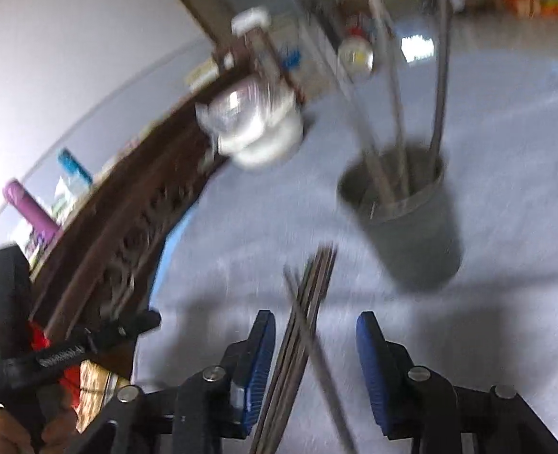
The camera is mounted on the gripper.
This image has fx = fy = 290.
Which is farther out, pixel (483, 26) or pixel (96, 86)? pixel (483, 26)
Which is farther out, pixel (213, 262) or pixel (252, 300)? pixel (213, 262)
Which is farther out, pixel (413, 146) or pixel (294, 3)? pixel (294, 3)
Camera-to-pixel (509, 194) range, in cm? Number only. 22.2
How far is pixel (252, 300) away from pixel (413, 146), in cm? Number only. 23.7
